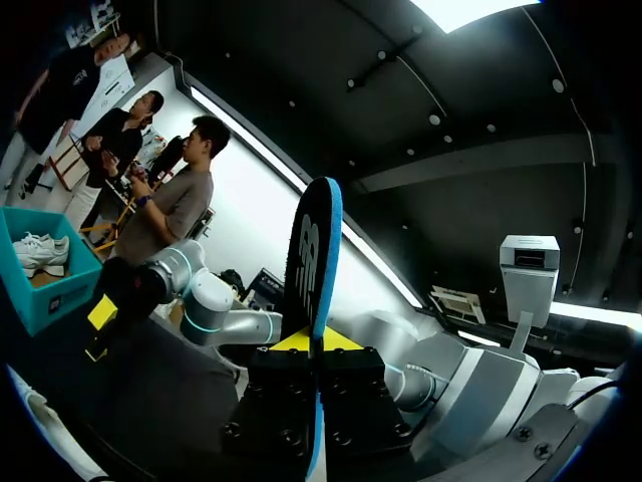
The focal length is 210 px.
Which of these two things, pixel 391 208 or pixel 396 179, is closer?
pixel 396 179

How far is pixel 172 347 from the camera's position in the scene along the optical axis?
23.93 inches

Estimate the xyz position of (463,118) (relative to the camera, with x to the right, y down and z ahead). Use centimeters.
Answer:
(139.3, -122.6, 141.6)

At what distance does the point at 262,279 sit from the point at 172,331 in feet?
7.537

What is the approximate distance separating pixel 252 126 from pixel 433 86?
2.341 meters

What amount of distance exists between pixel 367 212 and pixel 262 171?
6.022 ft

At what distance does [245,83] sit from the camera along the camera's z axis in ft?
7.815

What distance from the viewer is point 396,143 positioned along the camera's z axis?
2.261 meters

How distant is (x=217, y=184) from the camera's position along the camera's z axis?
2.740m

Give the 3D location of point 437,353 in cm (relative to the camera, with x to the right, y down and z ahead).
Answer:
(32.7, 29.8, 46.6)

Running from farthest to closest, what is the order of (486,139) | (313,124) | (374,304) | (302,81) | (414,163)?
(374,304)
(313,124)
(302,81)
(414,163)
(486,139)

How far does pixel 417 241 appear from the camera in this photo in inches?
143.09

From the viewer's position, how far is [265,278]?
3009 millimetres

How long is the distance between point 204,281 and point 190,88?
360.7cm

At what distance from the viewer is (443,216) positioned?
2700 mm

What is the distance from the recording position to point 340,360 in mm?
76

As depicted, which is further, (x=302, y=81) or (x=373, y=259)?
(x=373, y=259)

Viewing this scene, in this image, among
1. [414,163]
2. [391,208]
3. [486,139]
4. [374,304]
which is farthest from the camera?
[374,304]

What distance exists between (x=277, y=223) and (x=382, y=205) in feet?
6.014

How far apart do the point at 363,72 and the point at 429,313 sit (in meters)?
4.716

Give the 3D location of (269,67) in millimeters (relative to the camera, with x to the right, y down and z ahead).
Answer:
(-743, -2638, 2250)

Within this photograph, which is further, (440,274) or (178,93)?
(440,274)

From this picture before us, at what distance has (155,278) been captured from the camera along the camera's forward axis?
0.956ft
